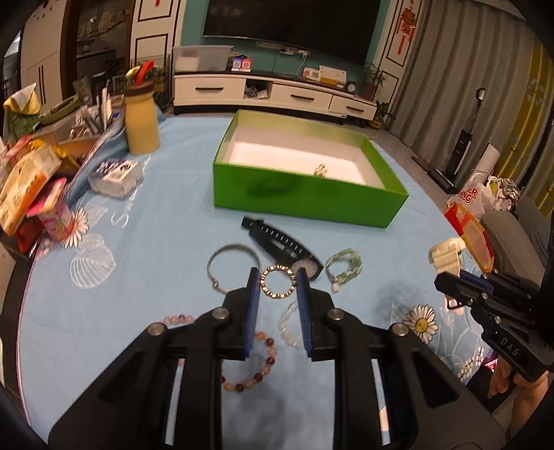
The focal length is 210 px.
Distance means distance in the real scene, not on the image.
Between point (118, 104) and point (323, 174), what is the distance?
1.544 ft

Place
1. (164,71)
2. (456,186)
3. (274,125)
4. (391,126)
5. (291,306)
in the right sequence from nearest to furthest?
(291,306), (274,125), (164,71), (456,186), (391,126)

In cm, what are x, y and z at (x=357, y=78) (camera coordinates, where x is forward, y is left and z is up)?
(191.1, -91.7, 160.2)

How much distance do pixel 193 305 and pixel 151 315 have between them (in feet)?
0.154

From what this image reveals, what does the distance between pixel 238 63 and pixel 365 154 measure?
1.632 metres

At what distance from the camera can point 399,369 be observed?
4.6 cm

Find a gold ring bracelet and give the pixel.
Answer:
[278,281]

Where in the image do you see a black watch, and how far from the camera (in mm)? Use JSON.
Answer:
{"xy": [280, 244], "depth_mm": 232}

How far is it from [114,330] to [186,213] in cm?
17.5

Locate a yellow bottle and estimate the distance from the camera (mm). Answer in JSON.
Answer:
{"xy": [140, 117], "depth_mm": 297}

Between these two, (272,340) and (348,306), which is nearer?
(272,340)

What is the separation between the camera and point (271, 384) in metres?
0.146

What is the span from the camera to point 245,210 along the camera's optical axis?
11.38 inches

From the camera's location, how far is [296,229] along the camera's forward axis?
284 millimetres

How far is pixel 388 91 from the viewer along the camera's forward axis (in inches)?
81.37

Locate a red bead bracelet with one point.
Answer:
(256, 367)

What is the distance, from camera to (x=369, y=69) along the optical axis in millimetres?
1802

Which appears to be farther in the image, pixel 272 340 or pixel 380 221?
pixel 380 221

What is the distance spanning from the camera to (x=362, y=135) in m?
0.407

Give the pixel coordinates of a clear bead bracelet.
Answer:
[287, 327]

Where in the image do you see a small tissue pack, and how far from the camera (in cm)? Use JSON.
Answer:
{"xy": [116, 174], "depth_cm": 24.6}

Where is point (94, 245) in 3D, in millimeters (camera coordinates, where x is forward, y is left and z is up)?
(195, 232, -34)

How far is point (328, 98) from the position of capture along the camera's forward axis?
5.815ft
